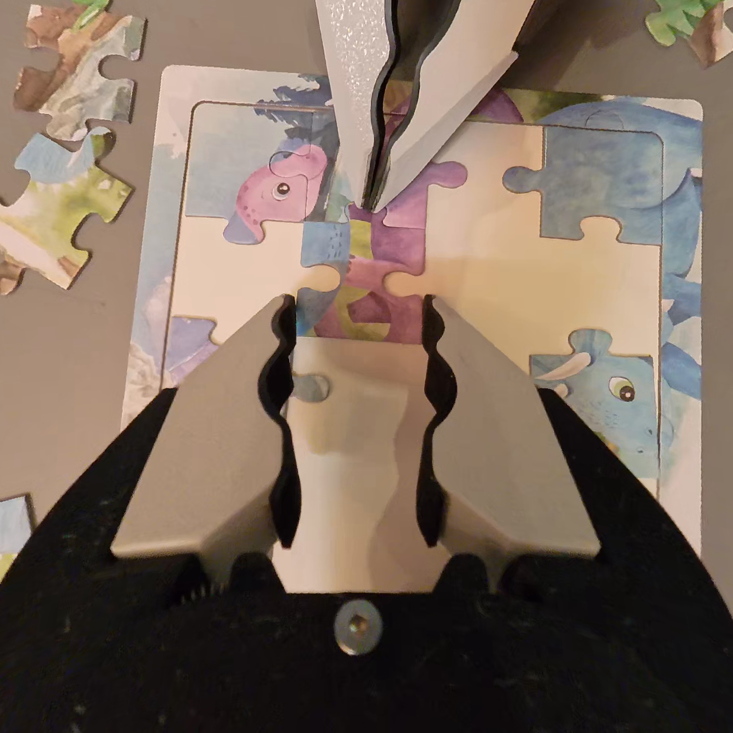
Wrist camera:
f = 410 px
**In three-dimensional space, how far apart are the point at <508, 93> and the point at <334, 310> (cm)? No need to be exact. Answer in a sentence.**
The real-world distance between the point at <508, 93> and the point at <334, 310> is approximately 11 cm.

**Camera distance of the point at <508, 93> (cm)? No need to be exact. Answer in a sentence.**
Judging by eye, the point at <508, 93> is 16 cm from the camera.

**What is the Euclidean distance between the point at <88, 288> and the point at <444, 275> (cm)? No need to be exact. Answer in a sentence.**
Measured in 3D, the distance from the point at <88, 288> to the point at <444, 275> is 14 cm.

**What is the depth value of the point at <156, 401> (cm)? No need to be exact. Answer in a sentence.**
Looking through the camera, the point at <156, 401> is about 9 cm away.

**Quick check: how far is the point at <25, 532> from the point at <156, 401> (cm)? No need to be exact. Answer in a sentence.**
A string stretched from the point at <25, 532> to the point at <156, 401> would measure 11 cm.

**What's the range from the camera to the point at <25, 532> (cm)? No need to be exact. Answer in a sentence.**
The point at <25, 532> sits 15 cm from the camera.

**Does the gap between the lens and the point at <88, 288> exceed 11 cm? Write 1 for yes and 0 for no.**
1

